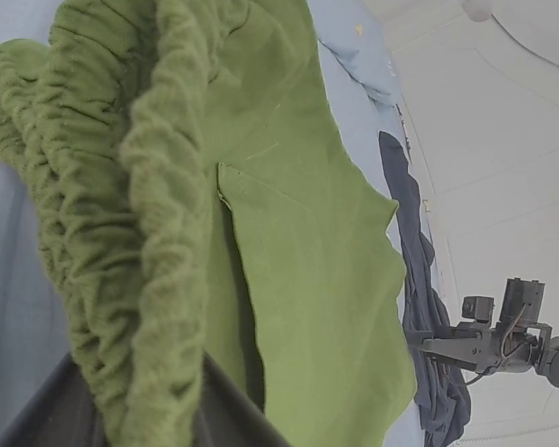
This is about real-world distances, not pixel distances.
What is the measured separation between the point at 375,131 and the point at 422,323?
0.357m

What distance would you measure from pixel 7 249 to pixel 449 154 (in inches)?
46.28

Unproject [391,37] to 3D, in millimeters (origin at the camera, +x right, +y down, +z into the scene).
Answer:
(464, -662, 1256)

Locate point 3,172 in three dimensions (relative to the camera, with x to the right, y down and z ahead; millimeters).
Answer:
(-89, -14, 90)

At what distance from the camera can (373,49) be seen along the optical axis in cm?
71.6

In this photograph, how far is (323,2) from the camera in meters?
0.542

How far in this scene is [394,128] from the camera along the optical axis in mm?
955

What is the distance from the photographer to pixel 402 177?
680 millimetres

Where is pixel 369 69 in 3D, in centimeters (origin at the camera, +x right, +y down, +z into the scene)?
(20.4, -30.8, 72.2)

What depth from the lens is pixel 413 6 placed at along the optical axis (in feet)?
4.127

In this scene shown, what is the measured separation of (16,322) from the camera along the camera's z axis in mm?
88

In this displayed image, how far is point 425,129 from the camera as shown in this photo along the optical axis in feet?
3.710

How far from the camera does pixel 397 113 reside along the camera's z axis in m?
1.087

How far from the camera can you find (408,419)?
1.639 feet
